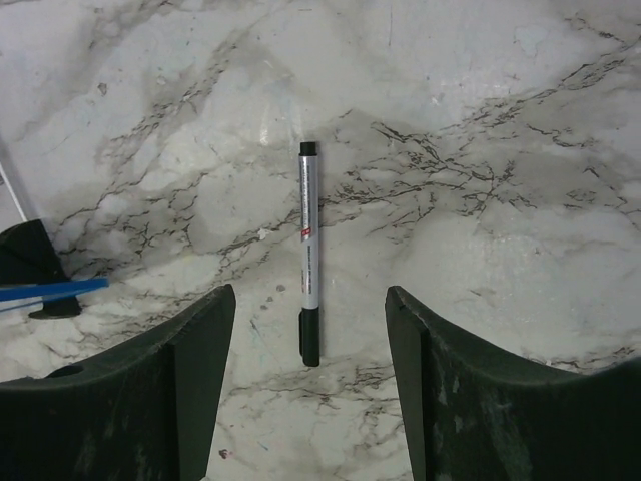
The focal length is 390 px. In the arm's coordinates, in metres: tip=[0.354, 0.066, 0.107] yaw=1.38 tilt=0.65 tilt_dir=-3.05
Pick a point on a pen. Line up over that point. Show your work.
Pen: at (307, 159)
Spot straight below the gripper: (346, 237)
Gap right in the image ≈ -0.019 m
Gap up in the image ≈ 0.046 m
Image right, in the arm's axes = (cos(yaw), sin(yaw)) = (cos(1.38), sin(1.38)) = (0.190, 0.982)
Image up, in the arm's axes = (-sin(yaw), cos(yaw)) = (-0.982, 0.190)
Move = gap right * image right + gap up * image up = -0.019 * (0.190, 0.982) + 0.046 * (-0.982, 0.190) = (-0.049, -0.010) m
Goal = tip + move = (0.354, 0.066) + (-0.049, -0.010) = (0.305, 0.056) m
Length of the move = sqrt((-0.049)^2 + (-0.010)^2) = 0.050 m
Lined up before the move (within 0.02 m)? 0.050 >= 0.02, so no
